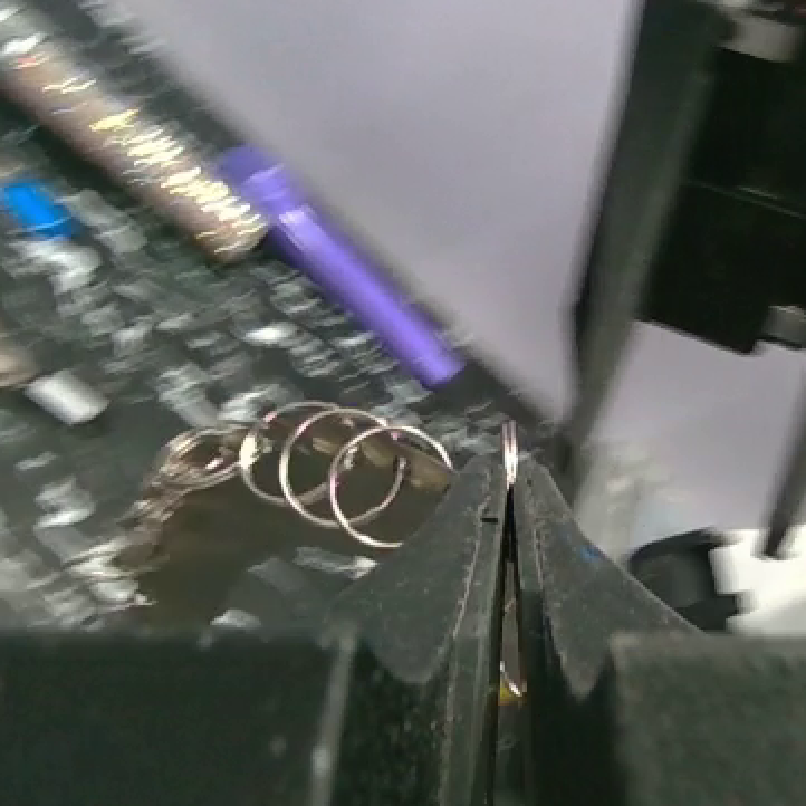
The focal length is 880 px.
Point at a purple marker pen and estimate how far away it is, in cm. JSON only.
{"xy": [309, 244], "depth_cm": 64.8}
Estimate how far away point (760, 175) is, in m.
0.233
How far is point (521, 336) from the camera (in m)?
0.789
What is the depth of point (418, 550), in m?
0.102
